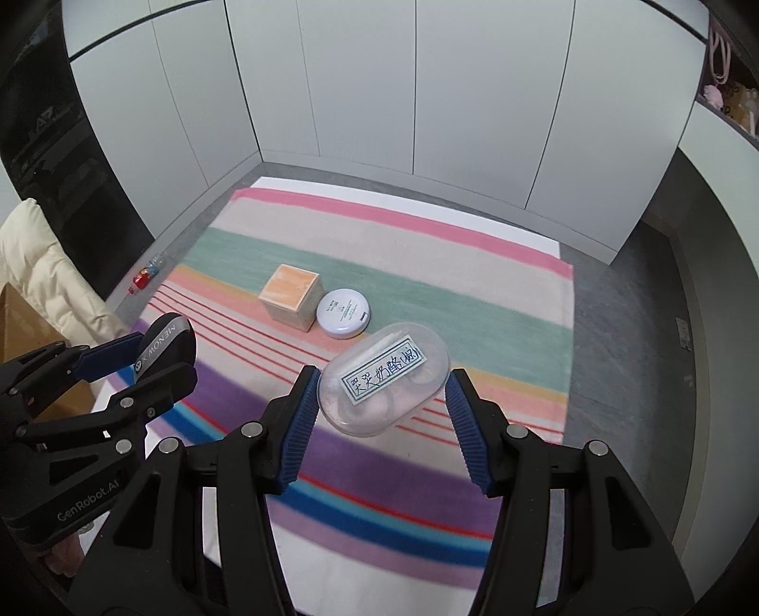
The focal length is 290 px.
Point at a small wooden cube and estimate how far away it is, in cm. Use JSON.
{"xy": [291, 296], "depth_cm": 28.7}
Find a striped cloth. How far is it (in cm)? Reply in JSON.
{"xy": [383, 525], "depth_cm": 20.1}
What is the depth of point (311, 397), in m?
0.104
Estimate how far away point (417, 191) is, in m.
1.180
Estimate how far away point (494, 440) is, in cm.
7.0
